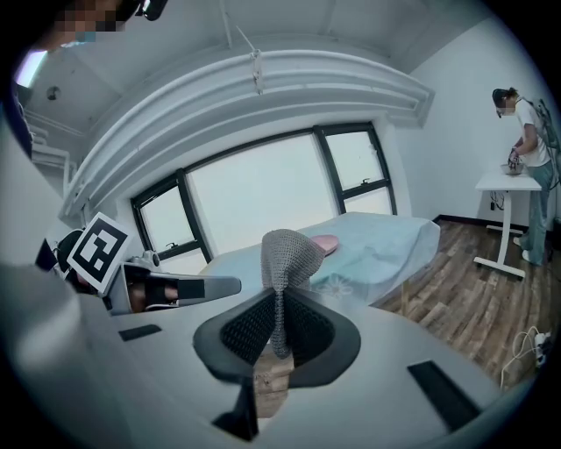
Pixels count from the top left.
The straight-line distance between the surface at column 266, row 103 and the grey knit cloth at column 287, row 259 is 1.54 m.
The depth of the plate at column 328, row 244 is 0.64 m.
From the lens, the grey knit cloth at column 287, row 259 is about 0.11 m away.
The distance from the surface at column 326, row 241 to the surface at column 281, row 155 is 1.20 m.
